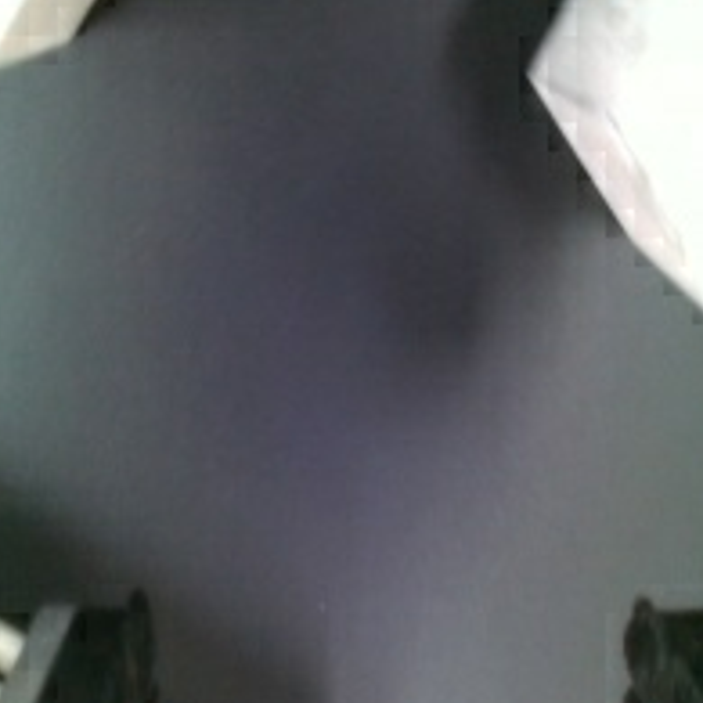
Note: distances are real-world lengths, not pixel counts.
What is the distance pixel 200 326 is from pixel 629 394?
94mm

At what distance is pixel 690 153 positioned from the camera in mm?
86

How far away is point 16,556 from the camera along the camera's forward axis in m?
0.12

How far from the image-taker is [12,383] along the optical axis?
4.54 inches

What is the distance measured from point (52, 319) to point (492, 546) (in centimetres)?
9.8

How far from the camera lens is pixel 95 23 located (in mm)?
104

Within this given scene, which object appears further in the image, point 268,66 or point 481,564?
point 481,564

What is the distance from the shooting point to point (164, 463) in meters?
0.12

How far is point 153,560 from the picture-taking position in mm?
125

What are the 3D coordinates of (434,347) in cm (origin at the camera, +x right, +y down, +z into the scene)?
(1.8, 0.0, 12.1)

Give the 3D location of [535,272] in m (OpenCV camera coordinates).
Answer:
(0.039, -0.009, 0.120)

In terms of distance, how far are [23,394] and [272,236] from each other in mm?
54

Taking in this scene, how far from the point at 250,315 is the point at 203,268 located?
0.01 metres

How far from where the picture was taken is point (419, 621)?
0.13 meters

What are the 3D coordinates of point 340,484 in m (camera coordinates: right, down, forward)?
(-0.002, 0.017, 0.125)

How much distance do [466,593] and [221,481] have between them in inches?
2.30

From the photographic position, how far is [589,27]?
3.31 inches

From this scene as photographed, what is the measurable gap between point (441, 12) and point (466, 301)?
0.03 m

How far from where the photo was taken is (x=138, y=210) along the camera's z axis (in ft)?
0.36

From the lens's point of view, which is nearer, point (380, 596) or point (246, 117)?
point (246, 117)

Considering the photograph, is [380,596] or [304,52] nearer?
[304,52]
